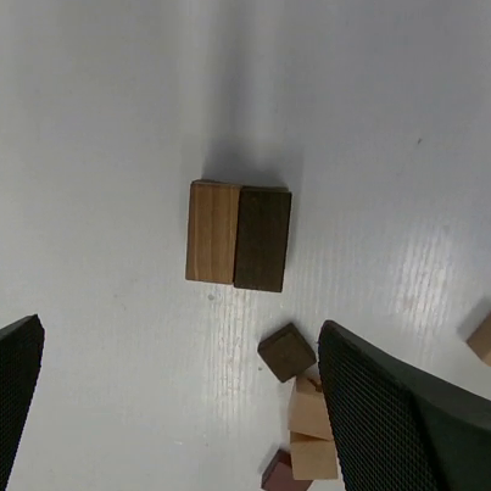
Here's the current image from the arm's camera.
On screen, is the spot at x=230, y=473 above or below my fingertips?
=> The spot at x=230, y=473 appears below the fingertips in the image.
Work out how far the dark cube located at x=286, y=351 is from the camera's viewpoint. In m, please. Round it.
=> About 0.33m from the camera.
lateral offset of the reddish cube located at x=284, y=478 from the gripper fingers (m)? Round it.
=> Looks like 0.07m right.
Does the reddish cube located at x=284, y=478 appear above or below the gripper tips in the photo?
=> In the photo, the reddish cube located at x=284, y=478 is below the gripper tips.
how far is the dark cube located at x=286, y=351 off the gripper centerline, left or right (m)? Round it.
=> 0.07m right, approximately.
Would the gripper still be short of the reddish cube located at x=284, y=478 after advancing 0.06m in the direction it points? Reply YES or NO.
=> NO
